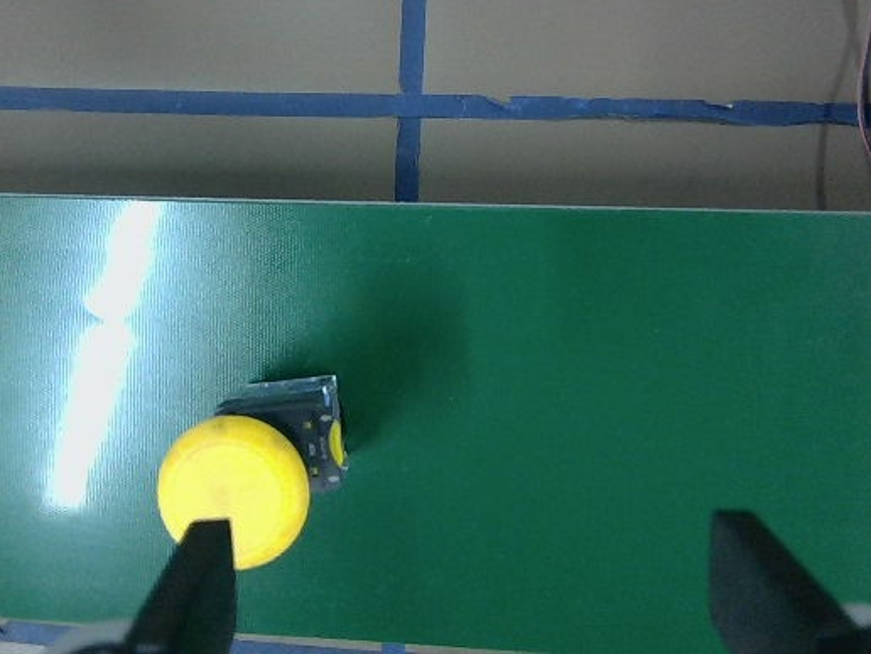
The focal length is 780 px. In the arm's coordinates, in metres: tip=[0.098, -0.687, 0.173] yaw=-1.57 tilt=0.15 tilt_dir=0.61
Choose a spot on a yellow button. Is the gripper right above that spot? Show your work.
Yellow button: pixel (233, 468)
Where the gripper would land: (473, 434)
Gap right in the picture ≈ -0.068 m
Gap up in the picture ≈ -0.001 m
Picture right, in the arm's axes = (cos(yaw), sin(yaw)) = (cos(-1.57), sin(-1.57)) = (0.001, -1.000)
Picture up, in the arm's axes = (-sin(yaw), cos(yaw)) = (1.000, 0.001)
Move = gap right × picture right + gap up × picture up = -0.068 × (0.001, -1.000) + (-0.001) × (1.000, 0.001) = (-0.001, 0.068) m
New position = tip + move = (0.098, -0.687) + (-0.001, 0.068) = (0.097, -0.619) m
Length of the move = √((-0.001)² + 0.068²) = 0.068 m
Lined up (within 0.02 m)? 0.068 ≥ 0.02, so no
